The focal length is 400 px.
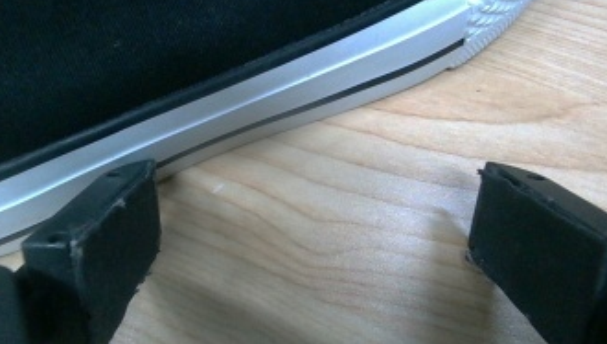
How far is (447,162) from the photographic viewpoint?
0.376 feet

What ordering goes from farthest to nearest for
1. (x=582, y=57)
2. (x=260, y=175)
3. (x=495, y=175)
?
1. (x=582, y=57)
2. (x=260, y=175)
3. (x=495, y=175)

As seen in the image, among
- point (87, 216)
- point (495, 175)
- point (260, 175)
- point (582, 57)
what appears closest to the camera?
point (87, 216)

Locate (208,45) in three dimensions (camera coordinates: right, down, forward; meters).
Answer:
(-0.019, -0.026, 0.080)

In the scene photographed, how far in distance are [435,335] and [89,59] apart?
0.093 meters

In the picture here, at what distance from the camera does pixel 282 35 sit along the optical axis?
88 millimetres

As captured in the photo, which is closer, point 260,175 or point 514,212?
point 514,212

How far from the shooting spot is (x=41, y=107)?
70 millimetres

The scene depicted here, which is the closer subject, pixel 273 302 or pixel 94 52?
pixel 94 52

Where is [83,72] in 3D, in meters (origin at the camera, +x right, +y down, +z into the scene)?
(-0.041, -0.018, 0.071)

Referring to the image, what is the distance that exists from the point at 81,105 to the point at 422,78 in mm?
93

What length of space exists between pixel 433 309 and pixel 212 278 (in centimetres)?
5.3

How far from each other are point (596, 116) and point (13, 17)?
0.489ft

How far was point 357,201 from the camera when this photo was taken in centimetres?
10.8

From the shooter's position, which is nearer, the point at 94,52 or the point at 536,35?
the point at 94,52

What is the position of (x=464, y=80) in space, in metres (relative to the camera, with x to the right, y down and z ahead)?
(0.050, -0.029, 0.129)

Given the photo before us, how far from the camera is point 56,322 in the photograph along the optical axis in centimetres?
5.9

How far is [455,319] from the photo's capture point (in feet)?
0.313

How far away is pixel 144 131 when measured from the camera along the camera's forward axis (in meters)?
0.084

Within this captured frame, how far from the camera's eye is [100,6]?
66 mm

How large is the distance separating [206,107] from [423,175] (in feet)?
0.202

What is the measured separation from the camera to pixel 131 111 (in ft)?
0.264
